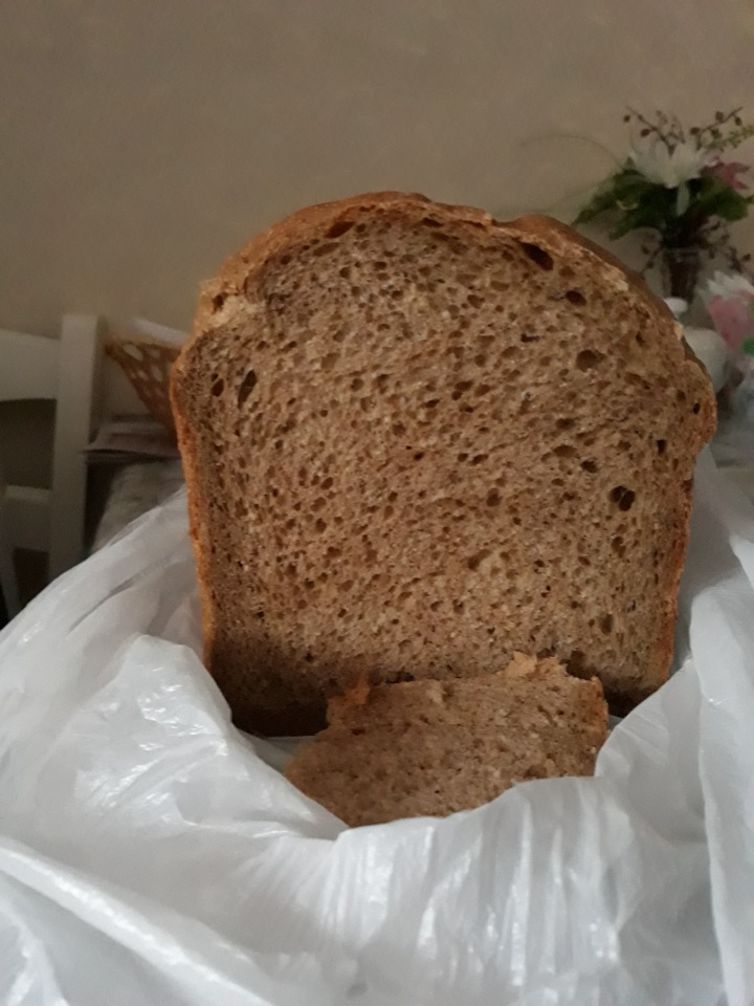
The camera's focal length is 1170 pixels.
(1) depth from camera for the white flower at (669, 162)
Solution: 83.1 cm.
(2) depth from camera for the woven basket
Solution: 83.1 cm.
